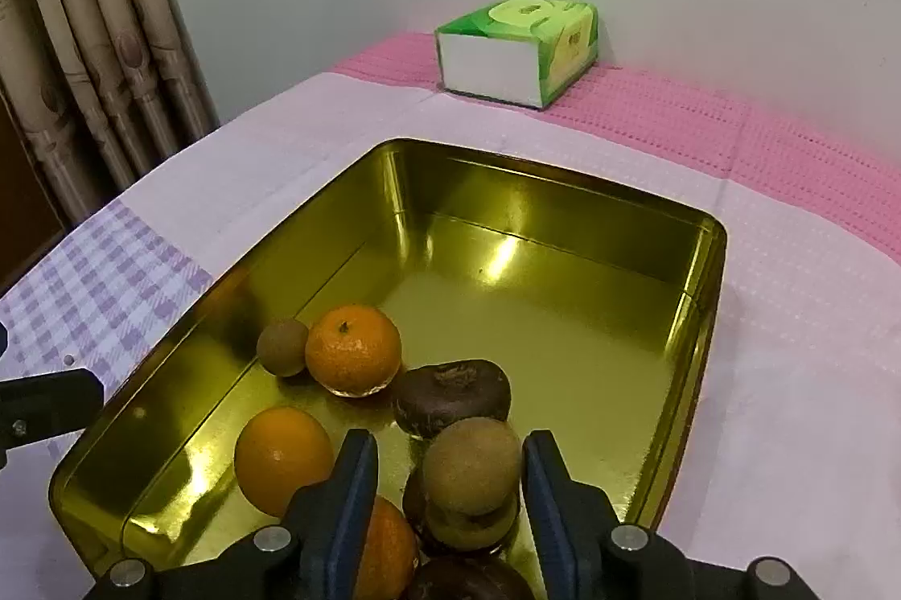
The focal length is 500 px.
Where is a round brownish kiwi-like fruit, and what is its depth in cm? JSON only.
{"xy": [282, 339], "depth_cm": 19.8}
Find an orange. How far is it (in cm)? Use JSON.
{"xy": [354, 343], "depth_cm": 18.3}
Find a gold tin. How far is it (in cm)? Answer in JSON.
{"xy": [578, 281], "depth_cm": 22.7}
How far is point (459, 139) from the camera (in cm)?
33.2
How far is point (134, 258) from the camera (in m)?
0.29
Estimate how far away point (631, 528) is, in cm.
7.6
